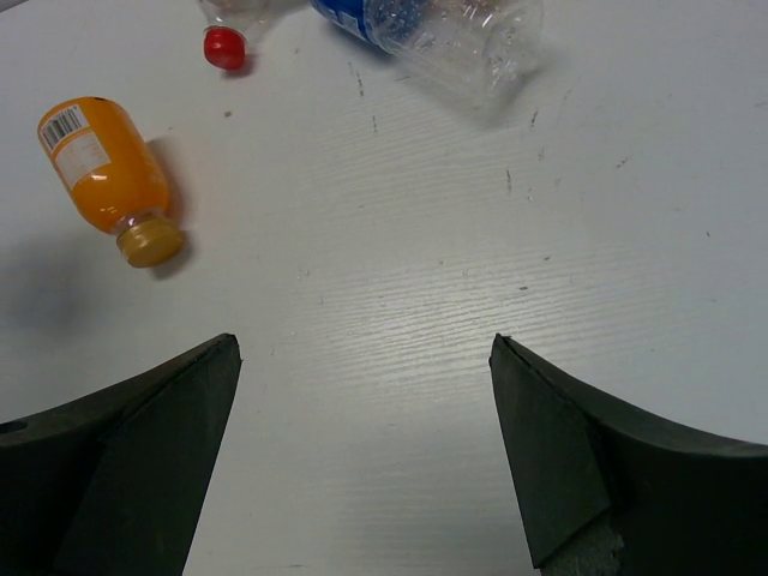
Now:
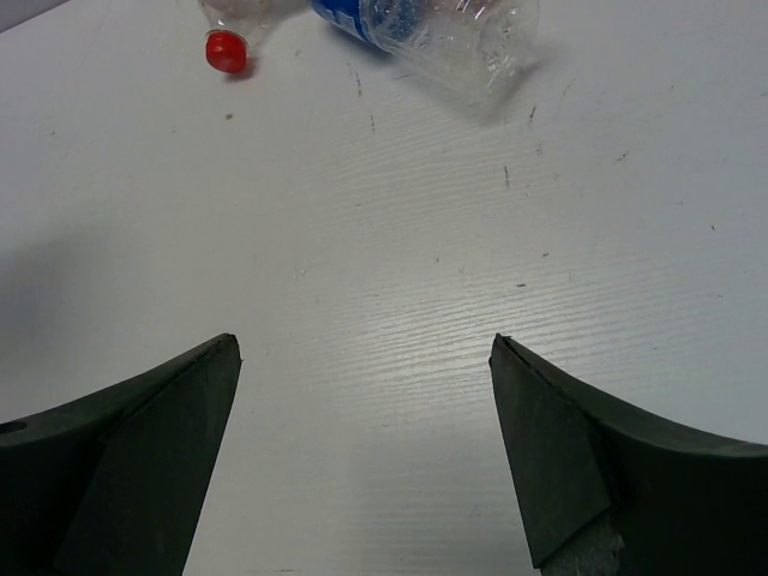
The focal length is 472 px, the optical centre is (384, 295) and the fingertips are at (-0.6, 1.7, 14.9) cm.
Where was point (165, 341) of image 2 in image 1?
[166, 340]
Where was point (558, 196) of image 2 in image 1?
[559, 200]
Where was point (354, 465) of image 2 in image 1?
[359, 463]
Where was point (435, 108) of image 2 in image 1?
[438, 111]
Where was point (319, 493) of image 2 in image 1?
[324, 491]
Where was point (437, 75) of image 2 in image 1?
[440, 77]
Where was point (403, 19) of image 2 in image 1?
[409, 23]
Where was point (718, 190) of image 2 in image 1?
[714, 198]
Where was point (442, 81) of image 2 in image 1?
[444, 83]
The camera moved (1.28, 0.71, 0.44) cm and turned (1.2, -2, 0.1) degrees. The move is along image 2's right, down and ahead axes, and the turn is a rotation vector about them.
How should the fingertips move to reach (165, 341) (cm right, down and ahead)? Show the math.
Same point in image 1: (166, 340)
Lens distortion: small
Without the rotation = (166, 340) rotated by (-1.2, 2, -0.1) degrees = (185, 350)
Disparity in x = 185 - 165 = 20 px
Pixels from centre = 185 - 384 = -199 px
Depth = (focal length × move right - pixels from centre × move ahead) / disparity = (472 × 1.28 - (-199) × 0.44) / 20 = (604.16 - (-87.56)) / 20 = 691.72 / 20 = 34.6 cm
Right of the camera = (x - centre x) × depth / focal length = (165 - 384) × 34.6 / 472 = -16.1 cm
Down from the camera = (y - centre y) × depth / focal length = (341 - 295) × 34.6 / 472 = 3.4 cm
From the fingertips = (right, down, depth) - fingertips = (-16.1, 3.4, 34.6) - (-0.6, 1.7, 14.9) = (-15.5, 1.7, 19.7) cm
Would closing now pinch that exact spot? no
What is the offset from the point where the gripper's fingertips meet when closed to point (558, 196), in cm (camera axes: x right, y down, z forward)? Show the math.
Same point in image 1: (559, 200)
Lens distortion: small
Without the rotation = (559, 200) rotated by (-1.2, 2, -0.1) degrees = (577, 209)
Disparity in x = 577 - 558 = 19 px
Pixels from centre = 577 - 384 = 193 px
Depth = (focal length × move right - pixels from centre × move ahead) / disparity = (472 × 1.28 - 193 × 0.44) / 19 = (604.16 - 84.92) / 19 = 519.24 / 19 = 27.3 cm
Right of the camera ≈ 10.2 cm
Down from the camera ≈ -5.8 cm
From the fingertips = (right, down, depth) - fingertips = (10.2, -5.8, 27.3) - (-0.6, 1.7, 14.9) = (10.8, -7.5, 12.4) cm
Would closing now pinch that exact spot? no
